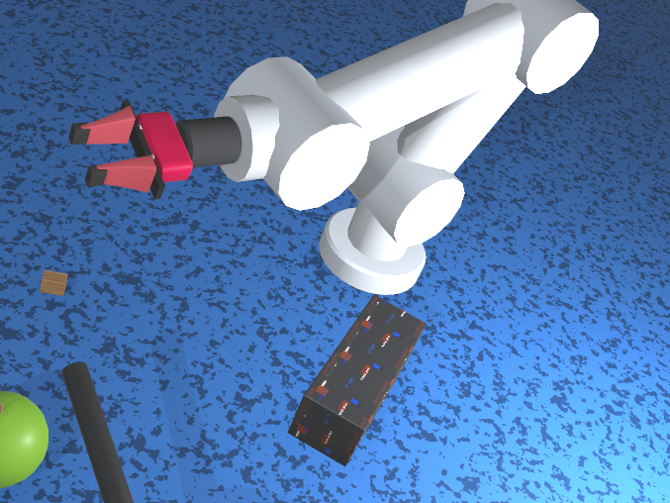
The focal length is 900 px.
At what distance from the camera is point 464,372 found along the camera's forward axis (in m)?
1.08

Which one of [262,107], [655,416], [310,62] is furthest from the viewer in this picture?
[310,62]

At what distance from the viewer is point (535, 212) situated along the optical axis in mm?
1407

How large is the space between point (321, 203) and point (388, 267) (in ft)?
0.81

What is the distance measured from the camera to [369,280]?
3.679 feet

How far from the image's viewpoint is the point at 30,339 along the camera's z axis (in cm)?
92.1

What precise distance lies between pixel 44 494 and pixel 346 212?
21.80 inches

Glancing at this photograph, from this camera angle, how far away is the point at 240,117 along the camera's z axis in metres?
0.84

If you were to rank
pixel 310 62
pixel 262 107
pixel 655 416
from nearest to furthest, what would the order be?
1. pixel 262 107
2. pixel 655 416
3. pixel 310 62

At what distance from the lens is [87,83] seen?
129.7 cm

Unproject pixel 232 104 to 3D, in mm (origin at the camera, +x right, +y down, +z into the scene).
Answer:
(-98, -139, 852)

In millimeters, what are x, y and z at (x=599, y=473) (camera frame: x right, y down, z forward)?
(303, 255, 1024)

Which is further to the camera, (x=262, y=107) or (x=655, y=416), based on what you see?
(x=655, y=416)

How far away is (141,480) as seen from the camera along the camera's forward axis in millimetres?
837

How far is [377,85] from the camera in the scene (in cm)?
90.2

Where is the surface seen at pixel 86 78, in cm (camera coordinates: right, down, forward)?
(-36.1, -25.1, 130.6)

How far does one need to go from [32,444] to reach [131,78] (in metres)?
0.72

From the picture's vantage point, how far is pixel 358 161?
89.7 centimetres

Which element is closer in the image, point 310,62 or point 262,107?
point 262,107

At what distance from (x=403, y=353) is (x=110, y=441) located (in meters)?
0.36

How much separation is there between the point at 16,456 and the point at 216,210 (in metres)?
0.49

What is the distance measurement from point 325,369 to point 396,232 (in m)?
0.22
